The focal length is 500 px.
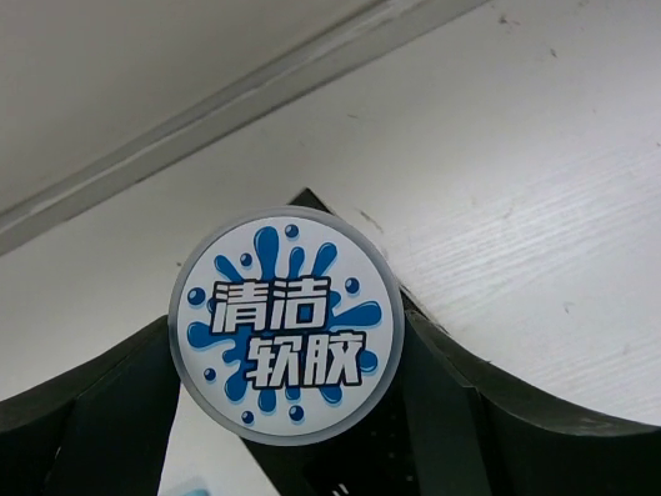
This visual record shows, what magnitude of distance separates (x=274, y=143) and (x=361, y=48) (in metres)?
0.104

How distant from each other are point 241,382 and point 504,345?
0.807ft

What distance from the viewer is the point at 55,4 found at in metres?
0.290

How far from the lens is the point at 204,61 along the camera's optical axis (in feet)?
1.311

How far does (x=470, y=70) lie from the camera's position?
1.220 feet

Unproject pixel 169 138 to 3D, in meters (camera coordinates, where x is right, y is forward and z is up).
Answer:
(-0.142, 0.431, 0.097)

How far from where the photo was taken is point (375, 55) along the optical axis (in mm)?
398

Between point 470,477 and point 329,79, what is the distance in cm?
36.7

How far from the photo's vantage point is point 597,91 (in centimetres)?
34.7

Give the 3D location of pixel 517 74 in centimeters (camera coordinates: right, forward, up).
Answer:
(13.5, 36.3, 12.5)

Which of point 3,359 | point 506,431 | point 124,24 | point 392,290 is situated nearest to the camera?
point 506,431

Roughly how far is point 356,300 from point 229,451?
288mm

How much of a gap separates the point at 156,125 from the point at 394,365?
0.380 meters

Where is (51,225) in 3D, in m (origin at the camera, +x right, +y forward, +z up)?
(-0.259, 0.445, 0.021)

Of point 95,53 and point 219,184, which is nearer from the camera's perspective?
point 95,53

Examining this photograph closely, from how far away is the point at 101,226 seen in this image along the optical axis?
0.432m

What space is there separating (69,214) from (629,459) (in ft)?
1.581

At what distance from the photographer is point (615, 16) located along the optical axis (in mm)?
353

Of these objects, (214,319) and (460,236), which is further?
(460,236)

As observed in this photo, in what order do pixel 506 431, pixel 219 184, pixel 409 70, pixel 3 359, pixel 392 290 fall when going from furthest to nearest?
pixel 3 359 → pixel 219 184 → pixel 409 70 → pixel 392 290 → pixel 506 431

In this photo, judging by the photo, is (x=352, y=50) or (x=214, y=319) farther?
(x=352, y=50)

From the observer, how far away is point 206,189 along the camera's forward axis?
41.1cm

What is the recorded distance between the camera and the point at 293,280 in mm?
132
